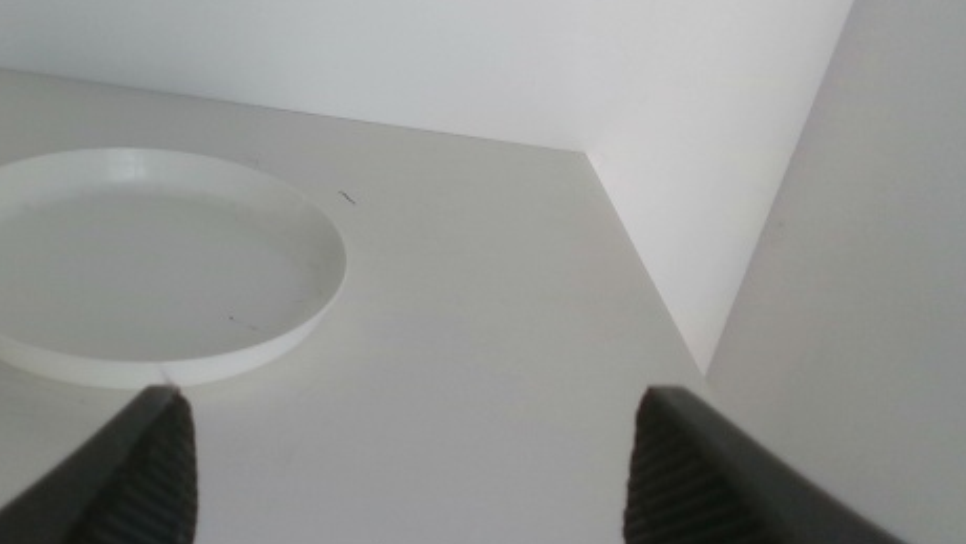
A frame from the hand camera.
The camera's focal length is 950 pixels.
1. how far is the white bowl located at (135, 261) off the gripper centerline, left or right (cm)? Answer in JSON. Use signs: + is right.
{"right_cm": -11.9}
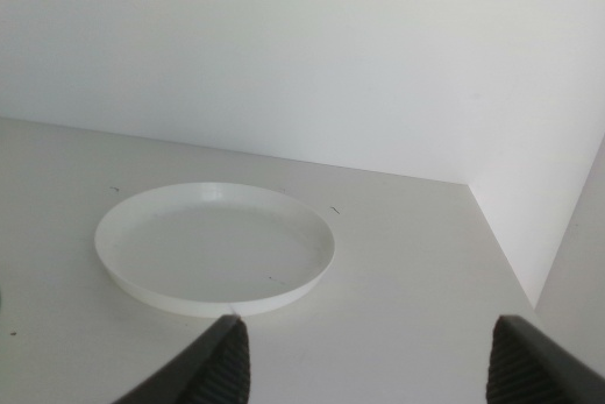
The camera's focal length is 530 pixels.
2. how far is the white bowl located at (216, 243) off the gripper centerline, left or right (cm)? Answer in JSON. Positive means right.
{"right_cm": -11.8}
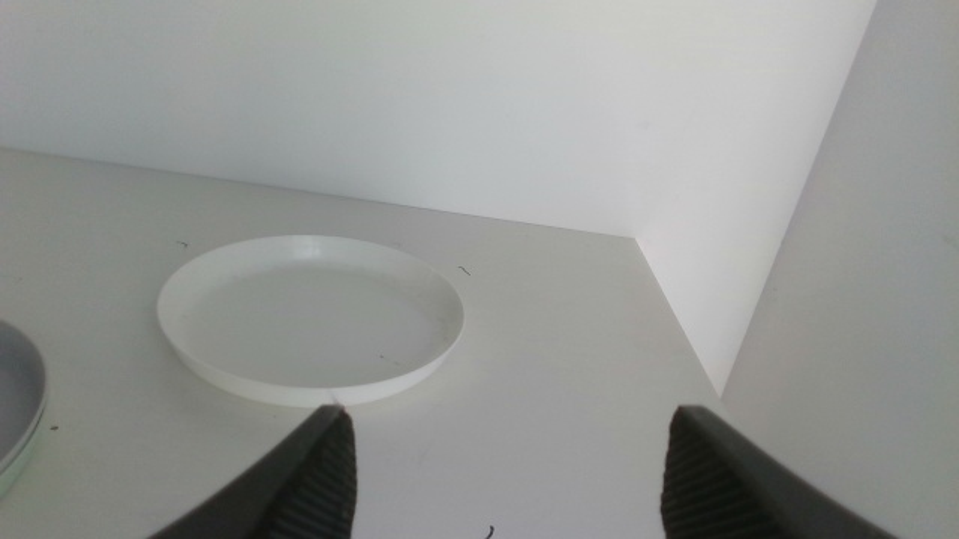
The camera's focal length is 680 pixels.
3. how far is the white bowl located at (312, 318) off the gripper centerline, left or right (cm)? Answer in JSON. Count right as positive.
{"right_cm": -11.8}
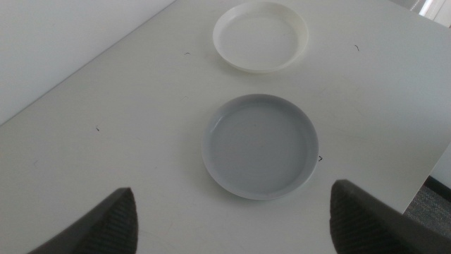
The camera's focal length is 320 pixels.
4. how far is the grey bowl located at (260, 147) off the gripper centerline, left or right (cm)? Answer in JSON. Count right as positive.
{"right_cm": 5.4}
